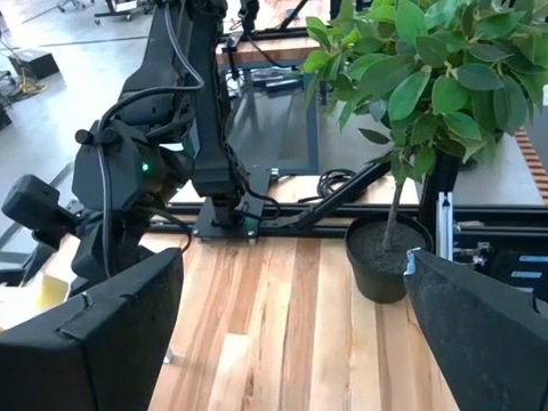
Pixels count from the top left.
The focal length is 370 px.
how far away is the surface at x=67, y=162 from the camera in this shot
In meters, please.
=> 2.657 m
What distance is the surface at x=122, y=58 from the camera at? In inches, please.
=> 161.8 in
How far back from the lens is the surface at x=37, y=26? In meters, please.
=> 4.754 m
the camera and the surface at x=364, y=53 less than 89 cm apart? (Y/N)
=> Y
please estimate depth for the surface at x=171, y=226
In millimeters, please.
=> 740 mm
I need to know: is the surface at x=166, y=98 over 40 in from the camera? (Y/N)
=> N
